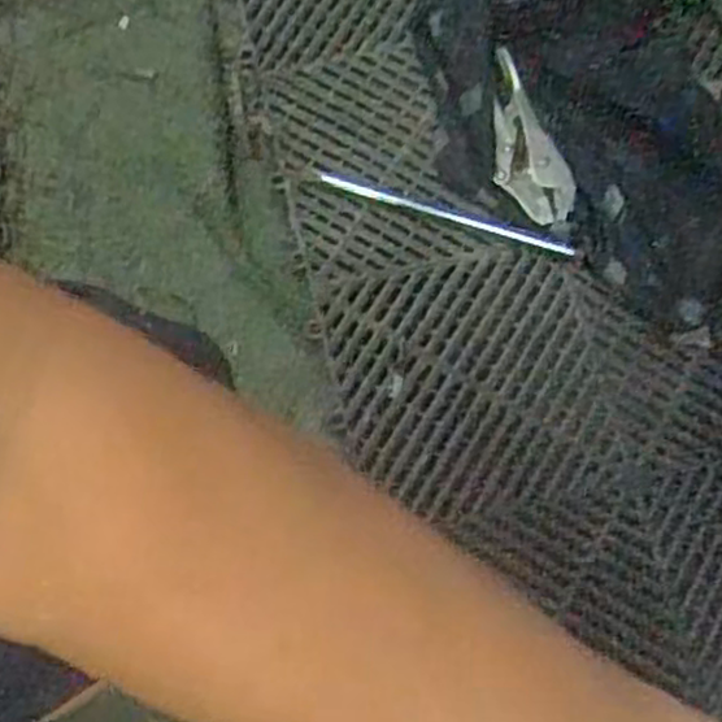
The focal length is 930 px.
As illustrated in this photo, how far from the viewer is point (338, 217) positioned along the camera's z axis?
28.99 inches

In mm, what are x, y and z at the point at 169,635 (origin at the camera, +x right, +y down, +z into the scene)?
(-49, 71, 237)

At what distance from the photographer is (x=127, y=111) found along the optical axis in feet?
2.51

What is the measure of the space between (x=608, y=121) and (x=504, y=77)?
89 millimetres

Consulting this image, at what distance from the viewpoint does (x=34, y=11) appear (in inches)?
30.90

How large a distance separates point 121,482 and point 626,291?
565 mm

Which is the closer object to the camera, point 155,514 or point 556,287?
point 155,514

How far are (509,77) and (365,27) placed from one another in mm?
130

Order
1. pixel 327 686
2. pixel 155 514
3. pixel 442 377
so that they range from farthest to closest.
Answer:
pixel 442 377
pixel 327 686
pixel 155 514

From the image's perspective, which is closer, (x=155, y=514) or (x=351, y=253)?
(x=155, y=514)

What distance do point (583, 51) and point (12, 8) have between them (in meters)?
0.48

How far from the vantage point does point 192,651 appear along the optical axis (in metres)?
0.24

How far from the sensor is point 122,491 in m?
0.23

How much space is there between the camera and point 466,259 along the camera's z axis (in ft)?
2.39

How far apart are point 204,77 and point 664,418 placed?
0.46 m

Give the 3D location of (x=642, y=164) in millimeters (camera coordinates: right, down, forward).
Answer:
(220, -154, 734)

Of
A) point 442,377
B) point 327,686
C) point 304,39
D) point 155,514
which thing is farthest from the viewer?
point 304,39

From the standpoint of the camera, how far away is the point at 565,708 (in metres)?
0.27

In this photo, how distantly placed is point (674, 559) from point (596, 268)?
0.739 feet

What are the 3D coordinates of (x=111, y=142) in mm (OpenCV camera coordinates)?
(-206, -180, 762)

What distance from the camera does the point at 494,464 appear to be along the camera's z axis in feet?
2.27

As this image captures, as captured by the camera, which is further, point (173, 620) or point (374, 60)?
point (374, 60)

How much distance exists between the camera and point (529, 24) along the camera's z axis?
73.9cm
